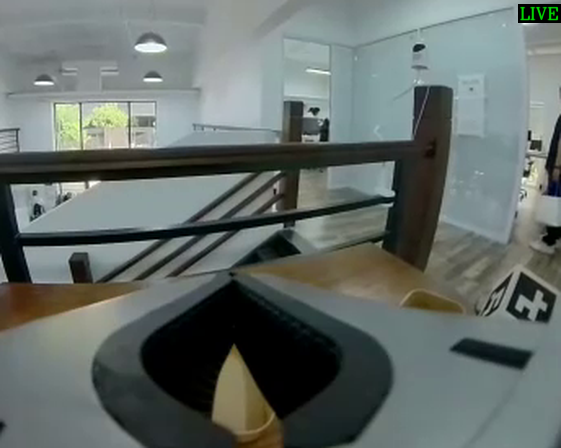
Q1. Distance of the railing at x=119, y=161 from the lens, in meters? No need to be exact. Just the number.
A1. 0.5

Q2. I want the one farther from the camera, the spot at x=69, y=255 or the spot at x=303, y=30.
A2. spot at x=303, y=30

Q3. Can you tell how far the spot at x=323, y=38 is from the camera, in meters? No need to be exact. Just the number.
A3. 3.1

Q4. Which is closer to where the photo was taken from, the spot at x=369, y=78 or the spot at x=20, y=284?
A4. spot at x=20, y=284

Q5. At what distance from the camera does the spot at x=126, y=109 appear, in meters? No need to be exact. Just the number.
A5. 4.0

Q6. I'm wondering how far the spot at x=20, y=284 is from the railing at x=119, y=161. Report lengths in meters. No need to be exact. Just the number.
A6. 0.4

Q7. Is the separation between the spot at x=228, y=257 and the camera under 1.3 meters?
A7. no

